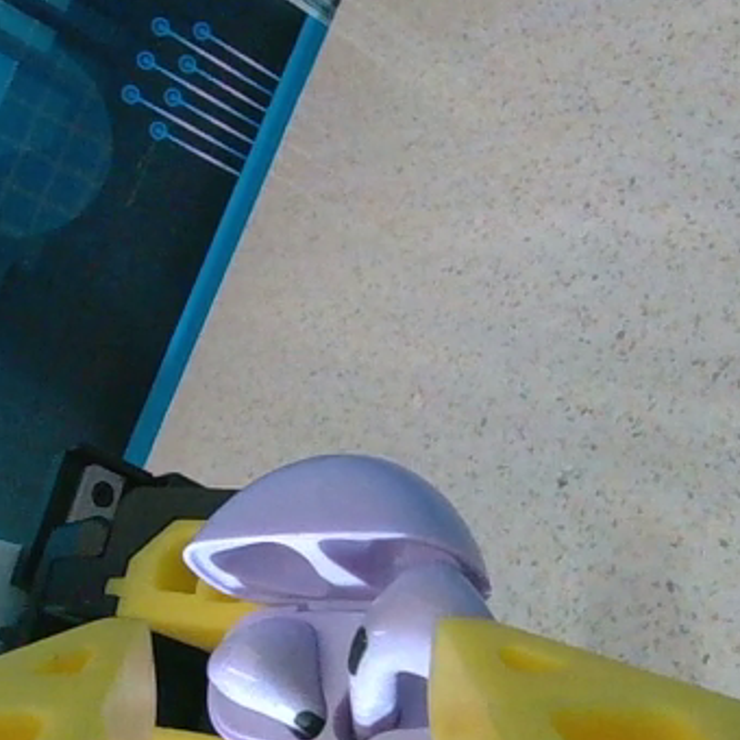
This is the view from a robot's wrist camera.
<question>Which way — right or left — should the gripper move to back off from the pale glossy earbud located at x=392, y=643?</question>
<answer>left</answer>
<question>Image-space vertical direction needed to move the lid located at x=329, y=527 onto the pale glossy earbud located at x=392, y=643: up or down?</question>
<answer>down</answer>
